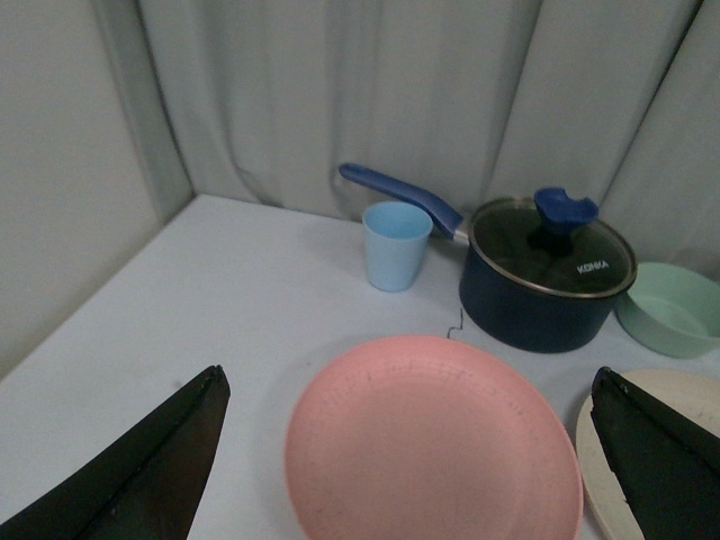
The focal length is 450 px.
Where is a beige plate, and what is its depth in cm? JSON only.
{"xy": [691, 394], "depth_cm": 40.7}
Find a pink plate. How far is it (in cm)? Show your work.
Pixel: (421, 439)
Endpoints: (287, 437), (567, 437)
Size in the image = 567 - 287 = 280 px
Actual size ≈ 22.3 cm
Depth = focal length * actual size / size in the image = 450 * 22.3 / 280 = 35.8 cm
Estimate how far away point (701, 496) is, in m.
0.072
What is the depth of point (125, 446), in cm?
7.4
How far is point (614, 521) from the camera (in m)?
0.322
